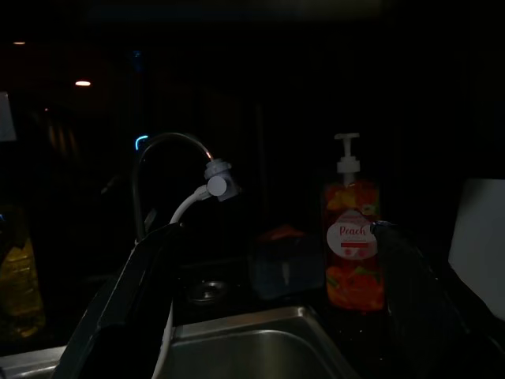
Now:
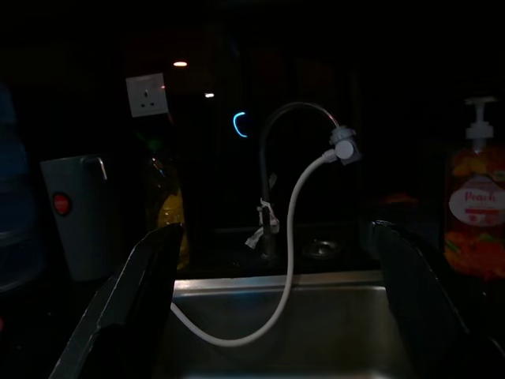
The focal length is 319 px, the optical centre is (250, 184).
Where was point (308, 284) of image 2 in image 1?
[191, 336]
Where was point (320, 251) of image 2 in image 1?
[206, 295]
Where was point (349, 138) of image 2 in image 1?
[224, 173]
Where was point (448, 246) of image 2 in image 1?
[329, 282]
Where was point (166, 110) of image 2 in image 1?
[11, 138]
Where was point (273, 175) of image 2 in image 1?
[152, 212]
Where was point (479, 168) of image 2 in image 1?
[349, 202]
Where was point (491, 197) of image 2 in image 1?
[361, 231]
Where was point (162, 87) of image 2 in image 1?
[8, 108]
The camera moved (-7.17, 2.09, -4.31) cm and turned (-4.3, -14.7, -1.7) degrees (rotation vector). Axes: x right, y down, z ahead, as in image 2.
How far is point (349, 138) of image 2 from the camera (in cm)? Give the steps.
Match in image 1: (224, 173)
Lens distortion: small
Without the rotation = (224, 173) rotated by (4.3, 14.7, 1.7) degrees = (307, 149)
Parallax in x = 307 - 349 = -42 px
Pixels from centre = 307 - 250 = 57 px
Depth = (focal length * move right - pixels from centre * move ahead) / parallax = (319 * (-7.17) - 57 * (-4.31)) / (-42) = (-2287.23 - (-245.67)) / (-42) = -2041.56 / (-42) = 48.6 cm
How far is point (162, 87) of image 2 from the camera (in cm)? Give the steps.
Match in image 1: (8, 108)
Lens distortion: small
Without the rotation = (8, 108) rotated by (4.3, 14.7, 1.7) degrees = (117, 89)
Parallax in x = 117 - 162 = -45 px
Pixels from centre = 117 - 250 = -133 px
Depth = (focal length * move right - pixels from centre * move ahead) / parallax = (319 * (-7.17) - (-133) * (-4.31)) / (-45) = (-2287.23 - 573.23) / (-45) = -2860.46 / (-45) = 63.6 cm
